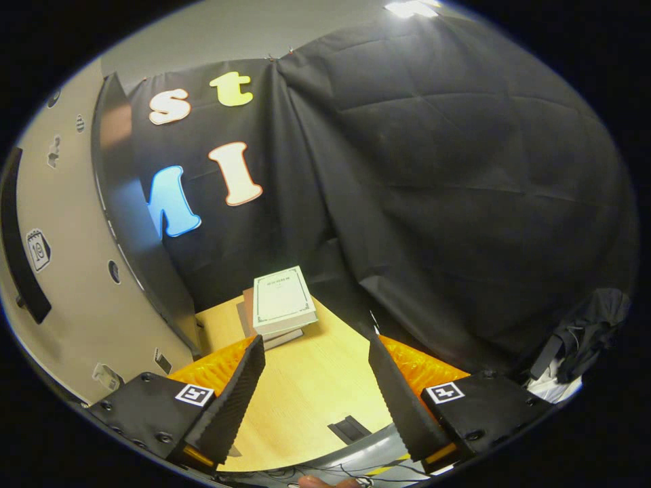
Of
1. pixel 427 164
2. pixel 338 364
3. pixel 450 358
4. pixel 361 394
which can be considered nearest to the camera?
pixel 361 394

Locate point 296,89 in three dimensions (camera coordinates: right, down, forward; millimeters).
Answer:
(-125, -842, 786)

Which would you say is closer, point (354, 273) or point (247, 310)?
point (247, 310)

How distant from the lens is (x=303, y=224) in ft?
3.360

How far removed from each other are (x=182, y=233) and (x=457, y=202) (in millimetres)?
991

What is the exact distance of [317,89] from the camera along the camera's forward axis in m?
0.715

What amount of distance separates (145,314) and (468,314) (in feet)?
3.189

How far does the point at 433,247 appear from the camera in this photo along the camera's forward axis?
694 millimetres

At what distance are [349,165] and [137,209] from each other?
0.746m

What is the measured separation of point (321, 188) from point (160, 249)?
0.686 metres

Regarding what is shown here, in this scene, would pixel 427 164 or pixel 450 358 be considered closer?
pixel 427 164

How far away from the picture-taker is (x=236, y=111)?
79.0 cm

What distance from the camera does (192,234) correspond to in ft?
2.465

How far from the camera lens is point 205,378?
78 millimetres

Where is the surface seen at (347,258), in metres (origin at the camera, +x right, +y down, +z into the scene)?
(0.099, 0.074, 0.963)

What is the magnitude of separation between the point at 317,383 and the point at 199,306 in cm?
63.5

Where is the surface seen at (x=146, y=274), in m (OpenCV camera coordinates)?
(-0.367, 0.068, 0.332)

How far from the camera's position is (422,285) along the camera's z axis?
781mm

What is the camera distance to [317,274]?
1130 mm

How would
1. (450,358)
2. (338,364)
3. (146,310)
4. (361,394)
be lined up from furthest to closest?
(450,358), (338,364), (361,394), (146,310)

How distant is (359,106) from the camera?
652mm

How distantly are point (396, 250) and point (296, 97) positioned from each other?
36.16 inches

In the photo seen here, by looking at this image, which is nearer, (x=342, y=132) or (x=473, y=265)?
(x=473, y=265)
